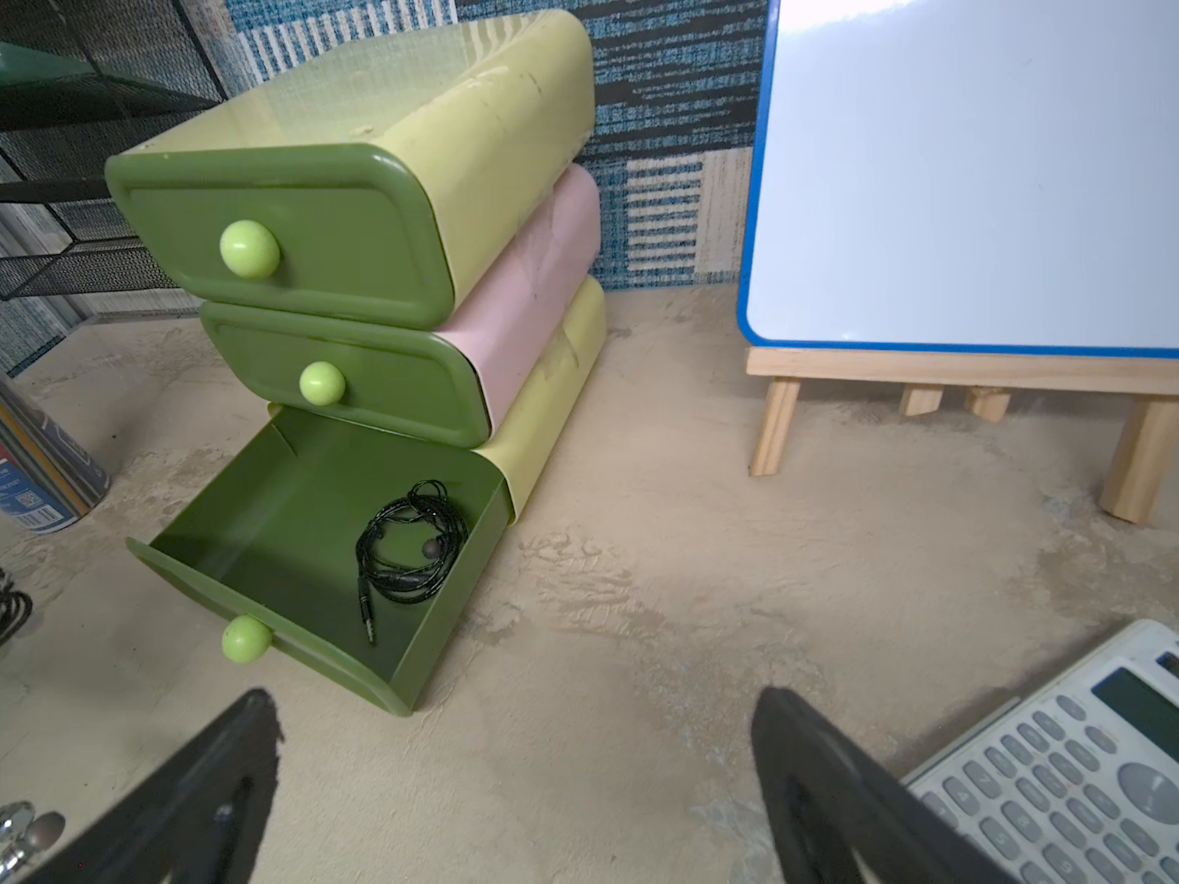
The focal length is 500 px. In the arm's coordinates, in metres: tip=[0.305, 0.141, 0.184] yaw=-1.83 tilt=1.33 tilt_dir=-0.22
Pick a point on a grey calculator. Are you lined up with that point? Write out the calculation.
Grey calculator: pixel (1105, 772)
Where the gripper would land if it went straight down: below the image
Gap right in the image: about 0.210 m
Gap up in the image: about 0.031 m
Image right, in the arm's axes = (cos(yaw), sin(yaw)) = (cos(-1.83), sin(-1.83)) = (-0.256, -0.967)
Image up, in the arm's axes = (-sin(yaw), cos(yaw)) = (0.967, -0.256)
Move = gap right * image right + gap up * image up = 0.210 * (-0.256, -0.967) + 0.031 * (0.967, -0.256) = (-0.024, -0.211) m
Goal = tip + move = (0.305, 0.141) + (-0.024, -0.211) = (0.281, -0.070) m
Length of the move = sqrt((-0.024)^2 + (-0.211)^2) = 0.212 m
Lined up (within 0.02 m)? 0.212 >= 0.02, so no
